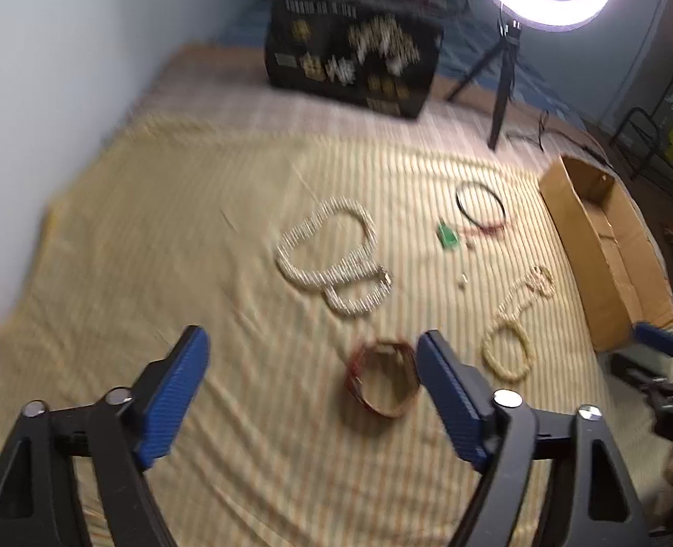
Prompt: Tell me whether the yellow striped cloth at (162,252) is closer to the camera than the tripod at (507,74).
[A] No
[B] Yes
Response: [B] Yes

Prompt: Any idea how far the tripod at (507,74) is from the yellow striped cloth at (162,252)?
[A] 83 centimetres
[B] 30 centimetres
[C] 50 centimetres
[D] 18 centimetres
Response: [C] 50 centimetres

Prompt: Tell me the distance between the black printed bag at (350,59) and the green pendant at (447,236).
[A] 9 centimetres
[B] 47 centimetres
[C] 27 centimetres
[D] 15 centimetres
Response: [C] 27 centimetres

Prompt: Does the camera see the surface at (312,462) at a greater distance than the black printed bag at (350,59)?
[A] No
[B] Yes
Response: [A] No

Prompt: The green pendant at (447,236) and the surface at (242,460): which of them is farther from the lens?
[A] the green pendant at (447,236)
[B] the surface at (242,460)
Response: [A] the green pendant at (447,236)

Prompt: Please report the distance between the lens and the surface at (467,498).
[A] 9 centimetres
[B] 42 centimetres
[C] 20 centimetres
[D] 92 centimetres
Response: [C] 20 centimetres

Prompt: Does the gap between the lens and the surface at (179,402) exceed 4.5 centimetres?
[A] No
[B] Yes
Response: [B] Yes

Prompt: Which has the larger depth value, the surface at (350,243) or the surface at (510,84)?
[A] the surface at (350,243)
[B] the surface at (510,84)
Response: [B] the surface at (510,84)

